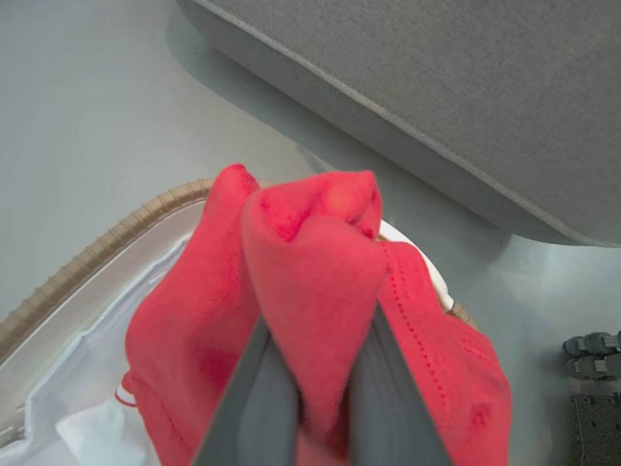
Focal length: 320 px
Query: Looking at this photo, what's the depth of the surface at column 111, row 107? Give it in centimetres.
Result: ~34.0 cm
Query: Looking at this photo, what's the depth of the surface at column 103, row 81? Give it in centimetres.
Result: ~34.9 cm
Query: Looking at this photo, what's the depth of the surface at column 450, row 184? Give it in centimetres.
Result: ~31.6 cm
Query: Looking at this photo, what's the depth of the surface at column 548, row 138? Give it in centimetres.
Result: ~22.6 cm
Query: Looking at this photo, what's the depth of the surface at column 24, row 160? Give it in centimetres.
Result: ~29.6 cm
